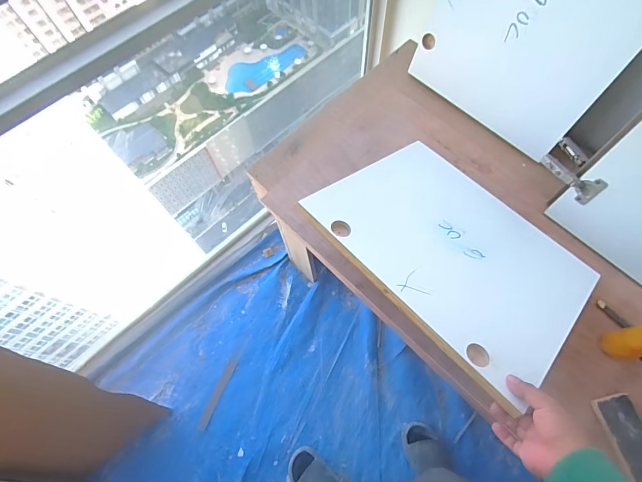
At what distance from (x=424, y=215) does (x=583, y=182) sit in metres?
0.317

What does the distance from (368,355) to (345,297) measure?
0.226m

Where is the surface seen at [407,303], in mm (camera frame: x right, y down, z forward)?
(134, 97, 575)

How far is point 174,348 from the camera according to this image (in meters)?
1.355

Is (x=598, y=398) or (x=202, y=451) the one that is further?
(x=202, y=451)

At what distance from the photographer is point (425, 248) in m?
0.655

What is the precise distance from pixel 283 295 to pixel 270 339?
0.166 metres

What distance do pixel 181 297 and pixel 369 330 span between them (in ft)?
2.362

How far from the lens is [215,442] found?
1.238 m

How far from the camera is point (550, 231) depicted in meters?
0.799

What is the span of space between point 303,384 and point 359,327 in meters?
0.277

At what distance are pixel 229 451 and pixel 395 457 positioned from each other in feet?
1.762

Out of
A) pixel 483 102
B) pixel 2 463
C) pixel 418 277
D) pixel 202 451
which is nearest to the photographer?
pixel 418 277

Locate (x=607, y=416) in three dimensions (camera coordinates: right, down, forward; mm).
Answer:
(496, 304, 645)

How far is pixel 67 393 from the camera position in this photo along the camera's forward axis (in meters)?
1.105

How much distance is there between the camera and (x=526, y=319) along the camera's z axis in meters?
0.609

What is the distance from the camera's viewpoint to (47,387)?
3.480 ft

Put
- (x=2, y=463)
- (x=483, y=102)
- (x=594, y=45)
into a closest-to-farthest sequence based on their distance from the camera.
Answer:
1. (x=594, y=45)
2. (x=483, y=102)
3. (x=2, y=463)

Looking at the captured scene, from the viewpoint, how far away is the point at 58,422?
110.4 cm

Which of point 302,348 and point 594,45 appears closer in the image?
point 594,45

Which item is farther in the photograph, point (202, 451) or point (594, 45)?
point (202, 451)

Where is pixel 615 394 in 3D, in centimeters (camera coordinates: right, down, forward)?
(52.3, 27.2, 66.0)

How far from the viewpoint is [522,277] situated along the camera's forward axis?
2.158 ft
